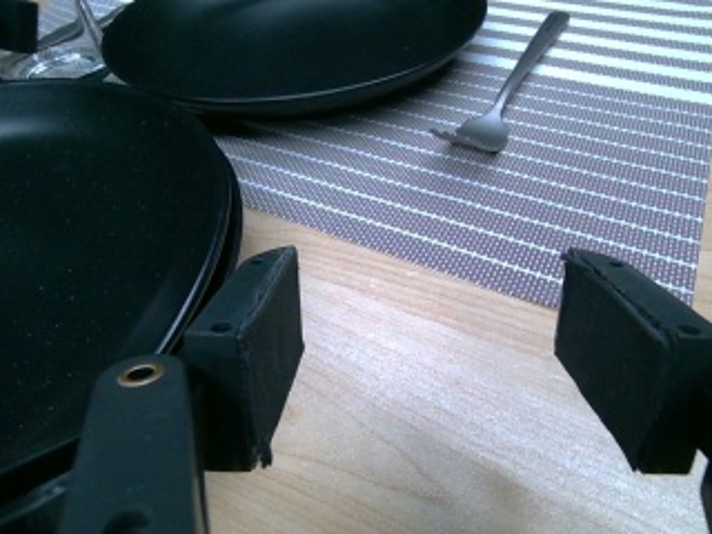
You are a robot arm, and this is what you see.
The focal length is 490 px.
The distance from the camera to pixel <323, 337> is 0.159 metres.
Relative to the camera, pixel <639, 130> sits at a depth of 0.213 metres.
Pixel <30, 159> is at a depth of 0.208 metres.
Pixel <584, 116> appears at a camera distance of 0.224 metres.
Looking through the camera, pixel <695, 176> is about 0.189 metres away.
